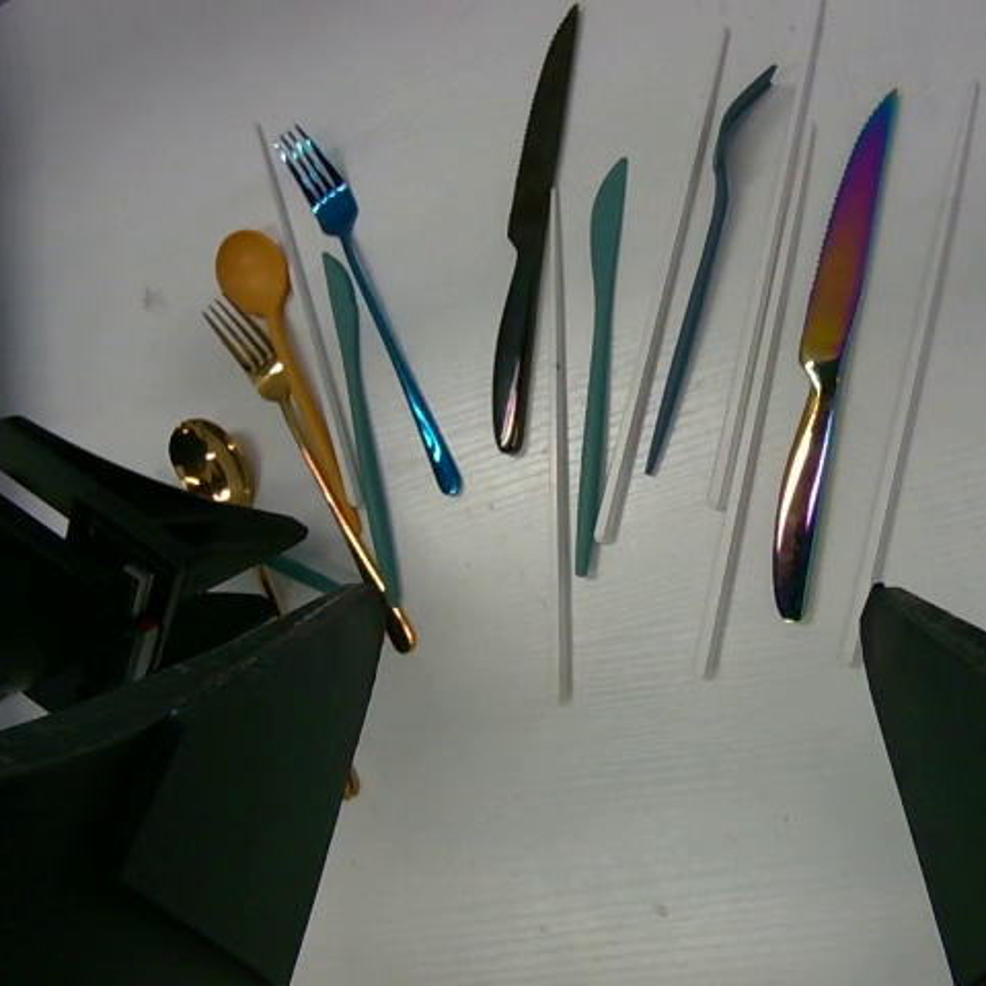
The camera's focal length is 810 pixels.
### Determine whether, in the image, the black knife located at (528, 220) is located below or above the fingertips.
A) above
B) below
A

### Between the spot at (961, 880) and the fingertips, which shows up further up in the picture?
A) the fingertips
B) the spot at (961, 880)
A

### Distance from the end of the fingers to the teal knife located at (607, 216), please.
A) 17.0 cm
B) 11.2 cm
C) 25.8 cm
C

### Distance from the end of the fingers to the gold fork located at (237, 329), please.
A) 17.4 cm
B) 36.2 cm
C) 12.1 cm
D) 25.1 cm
B

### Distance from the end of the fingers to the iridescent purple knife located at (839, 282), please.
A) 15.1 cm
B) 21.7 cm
B

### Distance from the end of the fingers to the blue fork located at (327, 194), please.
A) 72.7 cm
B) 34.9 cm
B

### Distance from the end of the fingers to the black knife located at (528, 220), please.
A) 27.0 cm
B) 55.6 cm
A

